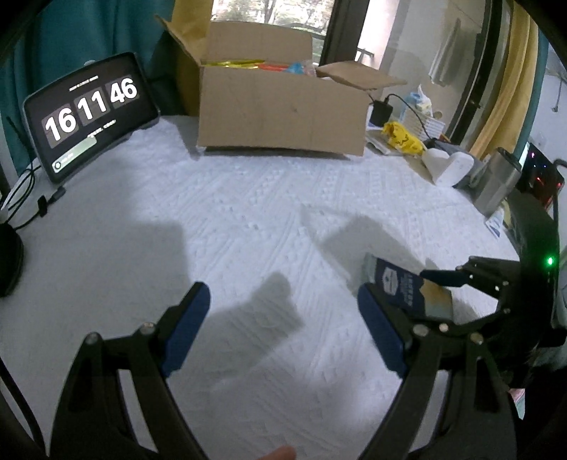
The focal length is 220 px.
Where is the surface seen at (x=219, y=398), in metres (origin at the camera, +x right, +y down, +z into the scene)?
(-0.041, 0.112, 0.106)

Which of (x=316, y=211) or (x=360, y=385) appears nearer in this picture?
(x=360, y=385)

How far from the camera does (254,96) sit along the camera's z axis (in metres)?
0.238

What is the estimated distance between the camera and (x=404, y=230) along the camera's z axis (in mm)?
254

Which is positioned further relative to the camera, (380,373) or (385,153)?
(385,153)

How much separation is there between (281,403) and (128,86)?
0.492m

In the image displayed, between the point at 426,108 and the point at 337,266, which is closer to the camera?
the point at 337,266

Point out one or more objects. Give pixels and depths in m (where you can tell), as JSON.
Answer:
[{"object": "clock", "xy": [89, 113]}, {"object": "open cardboard box", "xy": [276, 113], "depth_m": 0.258}, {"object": "yellow bag", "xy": [402, 138], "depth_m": 0.368}, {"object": "metal cup", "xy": [496, 184]}]

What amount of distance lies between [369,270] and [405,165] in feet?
1.126

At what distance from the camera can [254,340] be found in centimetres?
14.1

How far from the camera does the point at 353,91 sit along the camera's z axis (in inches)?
10.87

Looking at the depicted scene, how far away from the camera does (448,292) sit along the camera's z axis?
0.568 feet

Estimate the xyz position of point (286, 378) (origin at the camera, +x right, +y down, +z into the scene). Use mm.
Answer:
(3, 104, 124)

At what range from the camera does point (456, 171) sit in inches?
13.23

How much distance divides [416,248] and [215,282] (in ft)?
0.765

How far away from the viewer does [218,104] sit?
228 mm

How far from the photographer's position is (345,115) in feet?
0.953

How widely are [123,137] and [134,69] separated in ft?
0.477
